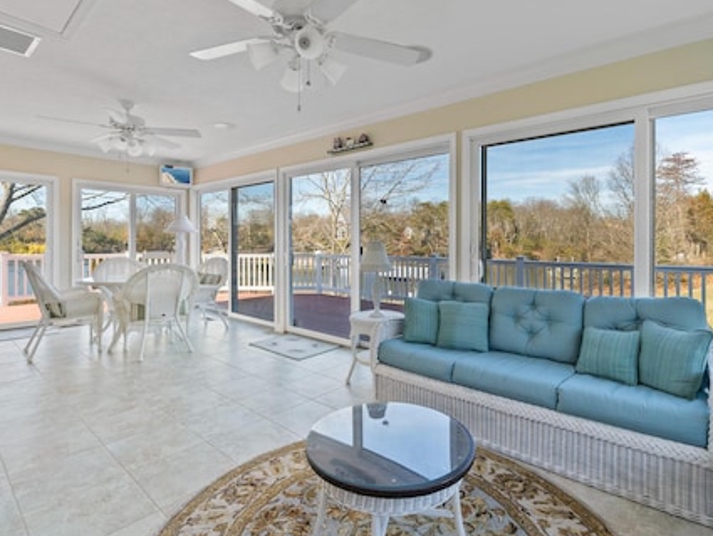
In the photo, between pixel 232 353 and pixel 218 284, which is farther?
pixel 218 284

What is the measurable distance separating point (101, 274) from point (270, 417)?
3904 mm

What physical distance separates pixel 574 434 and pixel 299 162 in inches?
168

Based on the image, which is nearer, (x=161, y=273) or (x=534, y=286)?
(x=534, y=286)

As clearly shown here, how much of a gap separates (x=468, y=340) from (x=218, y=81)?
117 inches

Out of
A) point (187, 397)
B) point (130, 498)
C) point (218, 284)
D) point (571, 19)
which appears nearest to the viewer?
point (130, 498)

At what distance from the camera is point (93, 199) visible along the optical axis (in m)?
6.49

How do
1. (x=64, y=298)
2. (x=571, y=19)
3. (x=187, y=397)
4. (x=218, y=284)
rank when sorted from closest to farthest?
(x=571, y=19)
(x=187, y=397)
(x=64, y=298)
(x=218, y=284)

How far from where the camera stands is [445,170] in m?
3.99

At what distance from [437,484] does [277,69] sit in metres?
3.23

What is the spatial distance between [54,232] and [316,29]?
572 centimetres

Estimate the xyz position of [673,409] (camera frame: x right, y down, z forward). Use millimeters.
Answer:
(1414, 628, 1789)

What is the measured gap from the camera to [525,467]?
2.18 meters

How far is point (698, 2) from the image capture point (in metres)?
2.30

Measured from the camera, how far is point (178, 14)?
258 centimetres

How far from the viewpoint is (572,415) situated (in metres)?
2.04

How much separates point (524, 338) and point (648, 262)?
3.48ft

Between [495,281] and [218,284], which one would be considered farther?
[218,284]

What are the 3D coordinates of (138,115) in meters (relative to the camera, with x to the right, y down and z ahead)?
(-2.30, -1.62, 4.54)

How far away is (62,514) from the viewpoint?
189 cm

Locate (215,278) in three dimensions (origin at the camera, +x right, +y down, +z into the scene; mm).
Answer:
(-1951, 143, 5935)

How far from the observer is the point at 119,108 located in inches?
170

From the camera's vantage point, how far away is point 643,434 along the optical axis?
183cm
